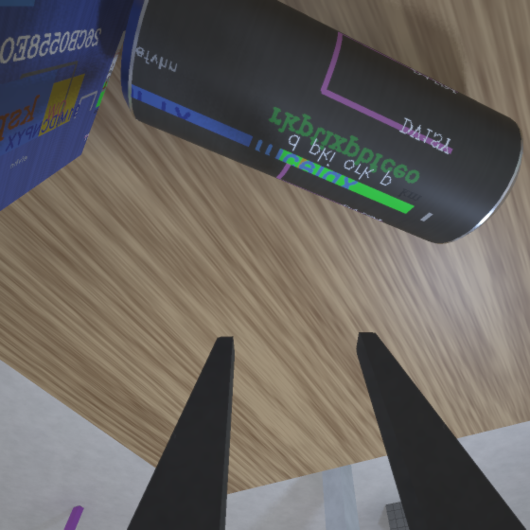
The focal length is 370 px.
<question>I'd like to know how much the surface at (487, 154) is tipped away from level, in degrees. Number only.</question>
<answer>34</answer>
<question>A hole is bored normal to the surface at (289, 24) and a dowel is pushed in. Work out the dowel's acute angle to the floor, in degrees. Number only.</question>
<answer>31</answer>
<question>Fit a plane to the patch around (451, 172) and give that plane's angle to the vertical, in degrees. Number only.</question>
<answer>76</answer>
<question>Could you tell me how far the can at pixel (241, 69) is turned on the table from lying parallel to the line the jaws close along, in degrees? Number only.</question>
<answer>23</answer>
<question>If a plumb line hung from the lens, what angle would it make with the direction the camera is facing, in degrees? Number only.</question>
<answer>35</answer>
